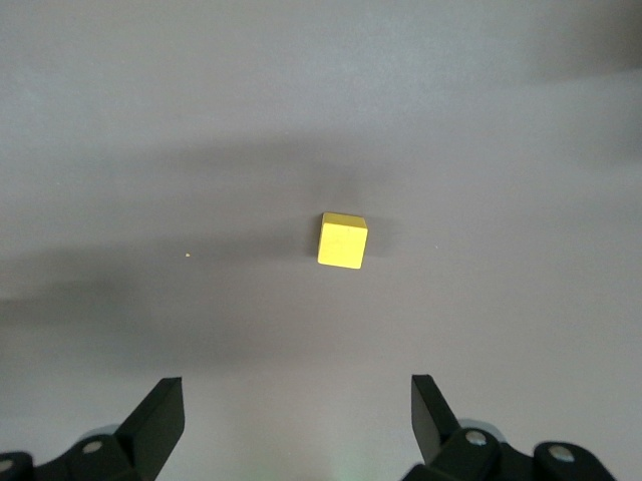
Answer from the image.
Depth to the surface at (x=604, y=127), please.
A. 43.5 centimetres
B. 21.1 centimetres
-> A
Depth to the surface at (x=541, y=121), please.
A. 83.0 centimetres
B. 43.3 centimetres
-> B
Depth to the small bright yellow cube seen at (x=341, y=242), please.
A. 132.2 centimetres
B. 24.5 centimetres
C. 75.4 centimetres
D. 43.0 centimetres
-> D
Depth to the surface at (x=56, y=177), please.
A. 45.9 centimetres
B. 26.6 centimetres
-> A
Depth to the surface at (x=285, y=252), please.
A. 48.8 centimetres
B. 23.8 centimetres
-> A
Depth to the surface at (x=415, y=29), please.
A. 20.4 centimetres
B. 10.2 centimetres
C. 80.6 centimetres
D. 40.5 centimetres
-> D
